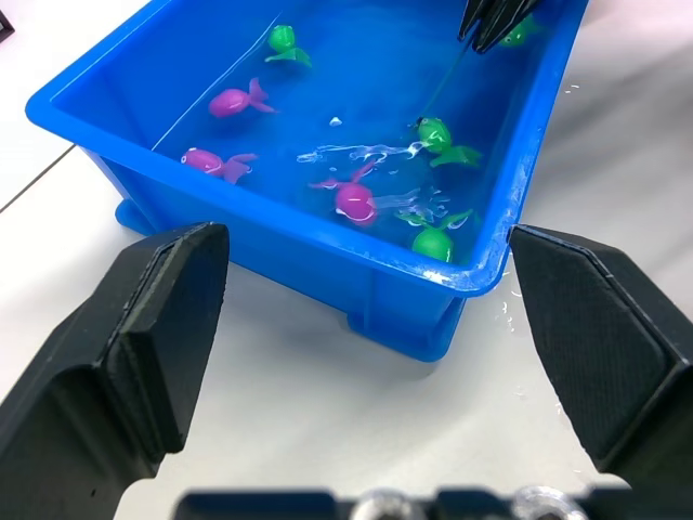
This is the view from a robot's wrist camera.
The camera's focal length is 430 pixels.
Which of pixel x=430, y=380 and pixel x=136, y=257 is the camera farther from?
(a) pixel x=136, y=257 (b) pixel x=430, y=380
b

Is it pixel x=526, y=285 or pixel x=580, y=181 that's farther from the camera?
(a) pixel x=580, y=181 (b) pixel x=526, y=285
a

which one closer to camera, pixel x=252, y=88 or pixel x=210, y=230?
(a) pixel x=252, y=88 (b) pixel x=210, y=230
b

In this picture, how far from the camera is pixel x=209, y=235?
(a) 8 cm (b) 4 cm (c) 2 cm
a

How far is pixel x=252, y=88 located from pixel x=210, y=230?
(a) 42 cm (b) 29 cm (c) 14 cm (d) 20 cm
d

